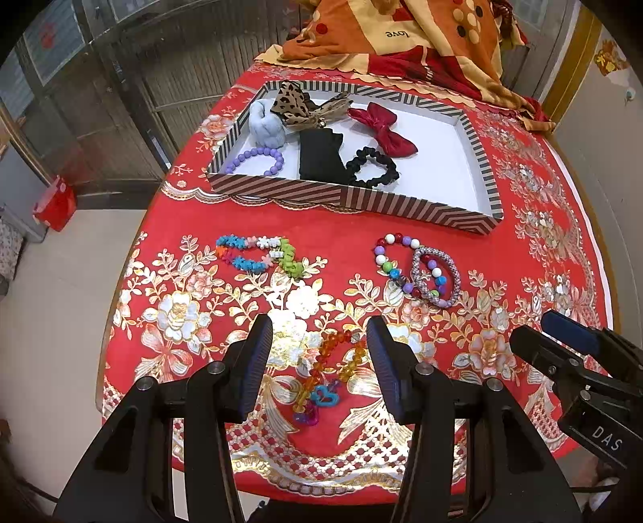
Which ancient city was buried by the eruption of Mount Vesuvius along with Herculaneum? Pompeii was buried by the eruption in AD 79.
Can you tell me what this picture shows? A round table with a red floral cloth holds a striped tray of hair accessories and bracelets, with more beaded bracelets lying on the cloth and black gripper jaws in the foreground.
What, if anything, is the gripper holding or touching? Nothing
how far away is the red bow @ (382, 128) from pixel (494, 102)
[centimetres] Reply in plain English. Around 40.2 centimetres.
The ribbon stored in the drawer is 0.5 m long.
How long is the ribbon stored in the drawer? 0.5 m
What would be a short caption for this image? Bracelets and hair accessories on a red tablecloth
